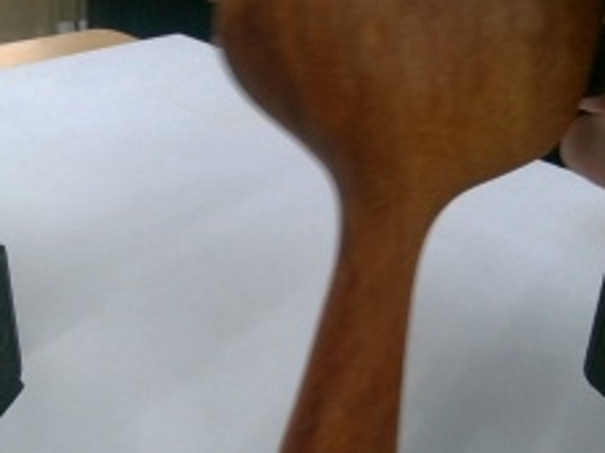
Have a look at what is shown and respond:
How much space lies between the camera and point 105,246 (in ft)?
0.859

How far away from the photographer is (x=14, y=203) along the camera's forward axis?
27.6 cm

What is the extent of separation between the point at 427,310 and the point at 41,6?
1642 millimetres

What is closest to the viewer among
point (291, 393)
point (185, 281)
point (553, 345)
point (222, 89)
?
point (291, 393)

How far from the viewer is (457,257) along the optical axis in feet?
1.056

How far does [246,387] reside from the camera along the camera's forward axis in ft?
0.690

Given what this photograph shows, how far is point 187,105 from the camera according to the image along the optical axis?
0.424 m

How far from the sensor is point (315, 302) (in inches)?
10.30

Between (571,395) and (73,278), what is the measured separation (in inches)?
8.42

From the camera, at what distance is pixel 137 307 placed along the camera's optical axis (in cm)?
23.2

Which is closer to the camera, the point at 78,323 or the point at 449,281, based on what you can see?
the point at 78,323

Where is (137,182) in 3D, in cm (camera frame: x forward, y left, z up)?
(31.8, 9.3, 2.5)

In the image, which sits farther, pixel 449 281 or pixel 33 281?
pixel 449 281

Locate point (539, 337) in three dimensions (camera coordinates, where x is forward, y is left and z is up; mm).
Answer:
(277, -109, -51)

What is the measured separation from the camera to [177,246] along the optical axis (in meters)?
0.274

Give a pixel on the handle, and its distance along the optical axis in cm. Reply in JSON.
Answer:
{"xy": [382, 203], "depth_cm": 8.2}

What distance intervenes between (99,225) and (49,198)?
0.035 m

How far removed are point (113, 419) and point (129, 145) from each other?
0.686 ft
